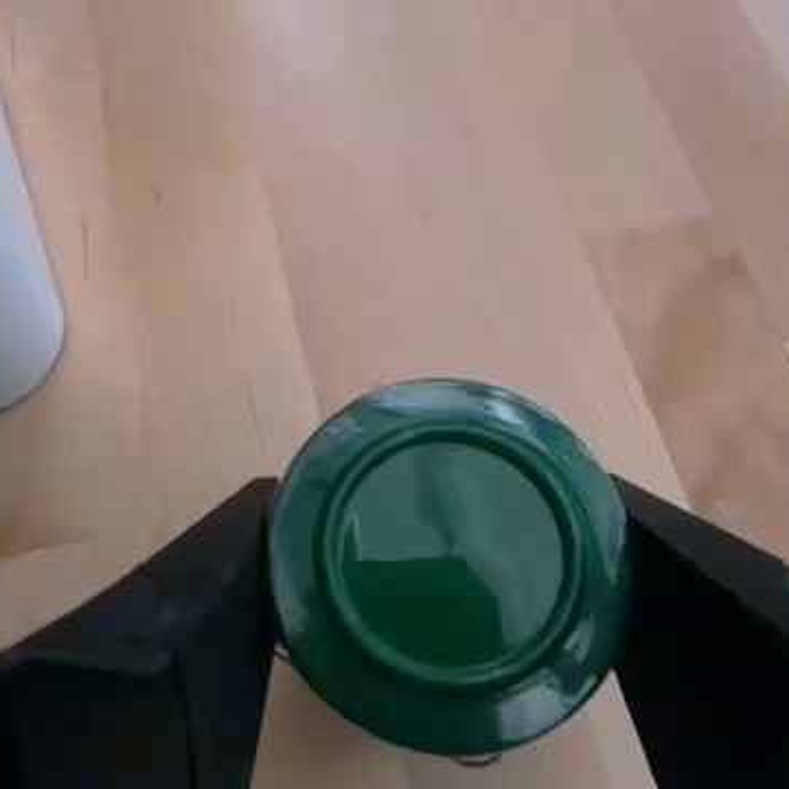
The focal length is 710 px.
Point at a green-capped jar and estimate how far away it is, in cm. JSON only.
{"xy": [443, 555], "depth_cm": 7.9}
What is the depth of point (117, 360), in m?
0.209
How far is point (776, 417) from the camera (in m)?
0.207
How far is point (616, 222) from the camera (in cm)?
22.9
